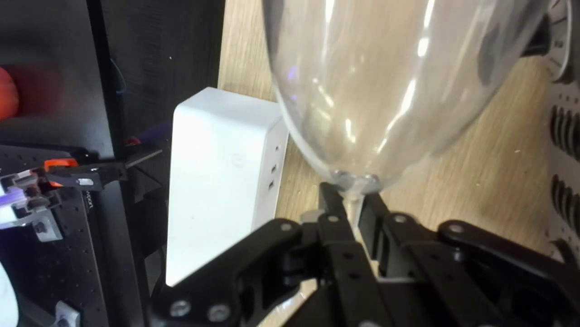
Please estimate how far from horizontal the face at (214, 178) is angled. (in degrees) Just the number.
4
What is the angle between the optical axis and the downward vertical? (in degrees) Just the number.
21
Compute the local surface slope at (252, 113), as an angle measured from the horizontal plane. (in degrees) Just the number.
73
